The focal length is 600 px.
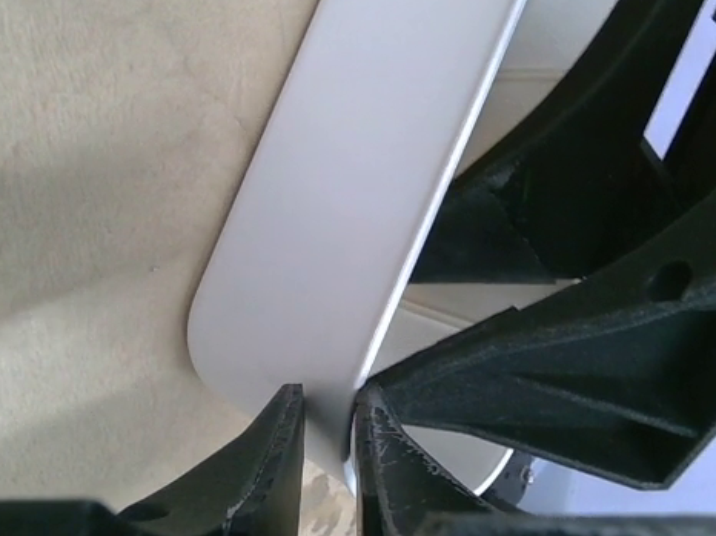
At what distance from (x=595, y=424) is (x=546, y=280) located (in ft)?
0.191

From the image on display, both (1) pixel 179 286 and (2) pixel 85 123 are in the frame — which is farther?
(1) pixel 179 286

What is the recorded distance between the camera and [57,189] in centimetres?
15.1

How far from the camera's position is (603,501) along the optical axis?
2.174 ft

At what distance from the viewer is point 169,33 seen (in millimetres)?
164

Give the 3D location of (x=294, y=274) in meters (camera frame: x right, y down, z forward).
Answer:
(-0.018, 0.002, 0.166)

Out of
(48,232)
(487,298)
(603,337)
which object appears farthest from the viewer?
(487,298)

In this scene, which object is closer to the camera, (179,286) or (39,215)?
(39,215)

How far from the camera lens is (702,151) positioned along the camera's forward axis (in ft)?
0.489

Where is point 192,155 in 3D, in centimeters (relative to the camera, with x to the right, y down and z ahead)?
(-4.9, -3.3, 18.0)

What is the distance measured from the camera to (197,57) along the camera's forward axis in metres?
0.173

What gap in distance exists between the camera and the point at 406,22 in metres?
0.168

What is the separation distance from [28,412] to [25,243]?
0.047 m

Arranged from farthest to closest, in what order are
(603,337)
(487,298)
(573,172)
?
(487,298) > (573,172) > (603,337)

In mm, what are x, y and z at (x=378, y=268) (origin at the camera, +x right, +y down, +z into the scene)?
(5, 0, 148)

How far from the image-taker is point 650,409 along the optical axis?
0.447 feet

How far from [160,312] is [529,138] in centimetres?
12.1

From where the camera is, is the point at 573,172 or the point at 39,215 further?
the point at 573,172

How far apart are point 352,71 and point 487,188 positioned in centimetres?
5.2

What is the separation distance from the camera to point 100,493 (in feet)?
0.604

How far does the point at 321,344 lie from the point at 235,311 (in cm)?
3.7

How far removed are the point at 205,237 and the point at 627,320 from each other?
12.7 centimetres

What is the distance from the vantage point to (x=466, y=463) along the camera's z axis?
21.7 cm
